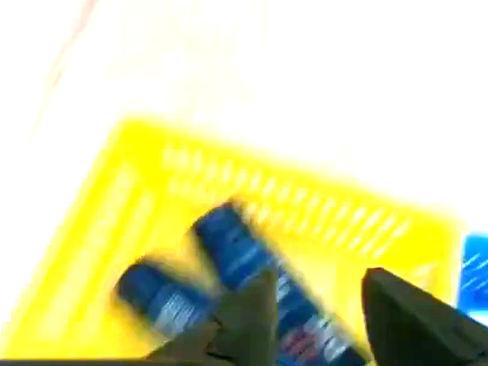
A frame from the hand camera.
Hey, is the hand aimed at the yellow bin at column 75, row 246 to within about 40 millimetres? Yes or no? No.
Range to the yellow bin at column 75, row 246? 152 millimetres.
